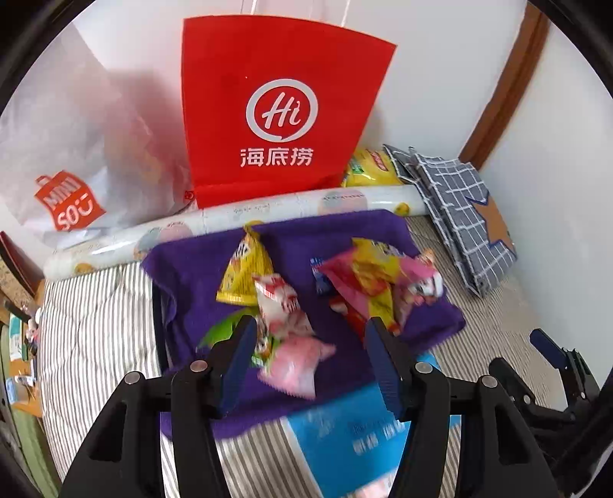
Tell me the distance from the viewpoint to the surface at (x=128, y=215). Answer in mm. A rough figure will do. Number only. 221
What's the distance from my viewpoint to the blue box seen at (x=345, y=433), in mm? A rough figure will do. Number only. 145
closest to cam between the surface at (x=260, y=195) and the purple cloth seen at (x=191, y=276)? purple cloth seen at (x=191, y=276)
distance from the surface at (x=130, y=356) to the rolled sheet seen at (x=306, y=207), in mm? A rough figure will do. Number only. 285
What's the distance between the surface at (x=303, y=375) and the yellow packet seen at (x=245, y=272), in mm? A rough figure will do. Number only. 114
